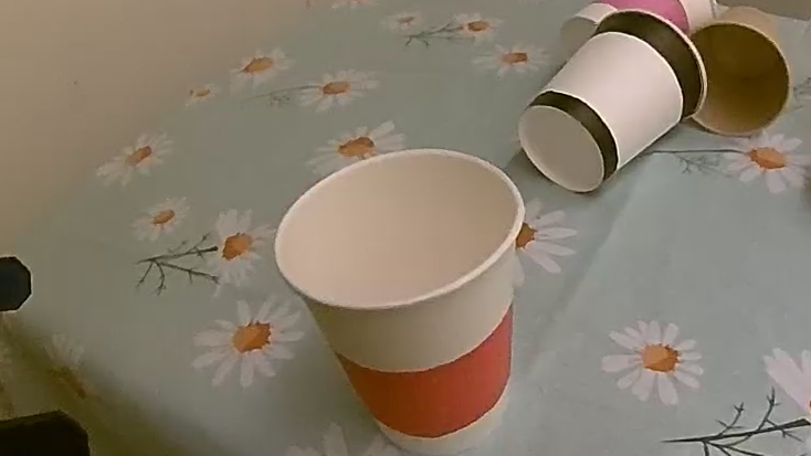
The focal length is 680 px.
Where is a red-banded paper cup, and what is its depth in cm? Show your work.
Position in the image: (397, 252)
Opposite edges: (381, 428), (406, 151)
Span in the image = sqrt((406 - 381)**2 + (428 - 151)**2) = 278 px
True span ~ 9.5 cm
Depth = focal length * true span / span in the image = 680 * 9.5 / 278 = 23.2 cm
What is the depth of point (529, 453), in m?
0.240
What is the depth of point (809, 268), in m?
0.290
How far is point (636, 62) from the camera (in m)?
0.323
